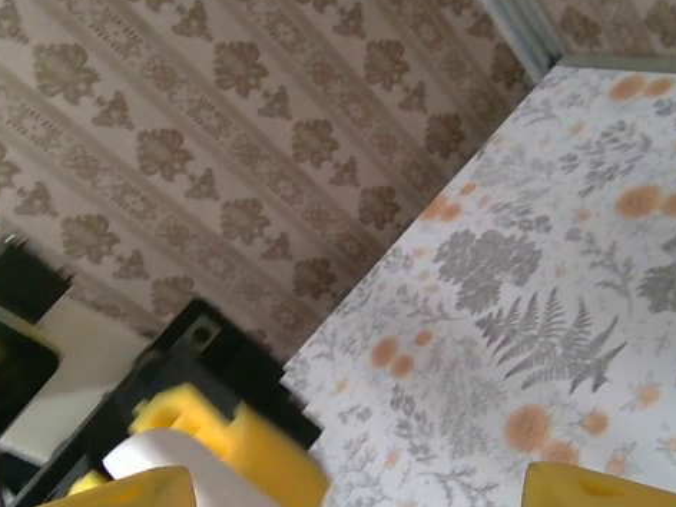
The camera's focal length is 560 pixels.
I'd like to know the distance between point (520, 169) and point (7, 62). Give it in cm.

59.0cm

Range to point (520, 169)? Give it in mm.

671mm

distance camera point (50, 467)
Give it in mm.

172mm

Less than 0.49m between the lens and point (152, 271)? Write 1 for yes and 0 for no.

0

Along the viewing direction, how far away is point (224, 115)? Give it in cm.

71.3cm

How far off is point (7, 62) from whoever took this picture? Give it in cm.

62.1cm

